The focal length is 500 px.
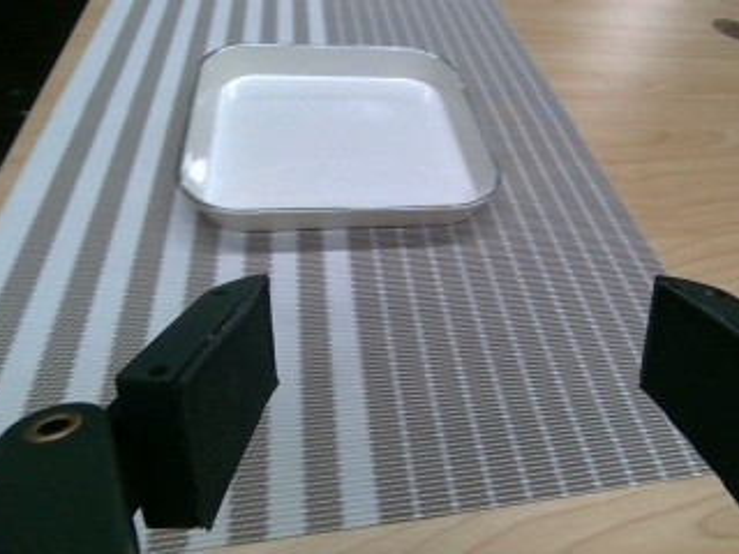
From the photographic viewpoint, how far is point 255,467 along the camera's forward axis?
0.166m

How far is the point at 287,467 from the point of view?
166 millimetres

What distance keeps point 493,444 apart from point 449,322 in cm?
5.3

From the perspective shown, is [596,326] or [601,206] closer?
[596,326]

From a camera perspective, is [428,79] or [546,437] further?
[428,79]

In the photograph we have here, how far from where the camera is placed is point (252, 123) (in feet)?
0.932

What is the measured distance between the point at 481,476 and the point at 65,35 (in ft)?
4.921

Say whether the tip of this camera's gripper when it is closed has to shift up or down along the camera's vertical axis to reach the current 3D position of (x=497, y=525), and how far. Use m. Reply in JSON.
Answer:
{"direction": "down", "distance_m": 0.072}

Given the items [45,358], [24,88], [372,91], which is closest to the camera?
[45,358]

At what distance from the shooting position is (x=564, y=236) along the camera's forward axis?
0.793 ft

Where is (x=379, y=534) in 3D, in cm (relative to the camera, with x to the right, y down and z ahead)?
(0.4, 7.9, 15.4)

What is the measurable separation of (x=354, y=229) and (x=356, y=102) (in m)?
0.106

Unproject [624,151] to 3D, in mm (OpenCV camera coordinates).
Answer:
(157, -78, 294)

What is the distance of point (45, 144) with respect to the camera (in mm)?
265

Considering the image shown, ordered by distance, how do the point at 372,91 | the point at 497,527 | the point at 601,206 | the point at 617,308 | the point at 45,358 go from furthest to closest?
the point at 372,91
the point at 601,206
the point at 617,308
the point at 45,358
the point at 497,527

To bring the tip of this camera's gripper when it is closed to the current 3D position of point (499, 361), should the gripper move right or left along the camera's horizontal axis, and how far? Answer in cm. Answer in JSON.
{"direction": "right", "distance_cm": 3.2}

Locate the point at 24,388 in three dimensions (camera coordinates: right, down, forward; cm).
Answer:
(-11.6, 3.8, 18.1)

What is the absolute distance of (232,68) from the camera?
1.004 feet

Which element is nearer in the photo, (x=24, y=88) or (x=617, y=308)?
(x=617, y=308)

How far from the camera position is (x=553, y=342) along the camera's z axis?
20.1 centimetres

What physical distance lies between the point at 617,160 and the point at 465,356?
176mm

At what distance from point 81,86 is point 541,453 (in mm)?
310

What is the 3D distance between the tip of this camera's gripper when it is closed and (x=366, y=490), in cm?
8.2

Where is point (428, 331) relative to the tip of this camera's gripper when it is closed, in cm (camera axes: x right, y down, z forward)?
(0.4, 1.4, 9.0)

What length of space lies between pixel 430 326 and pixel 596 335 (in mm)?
71

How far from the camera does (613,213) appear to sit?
0.255 meters

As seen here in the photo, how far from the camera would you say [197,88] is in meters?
0.271
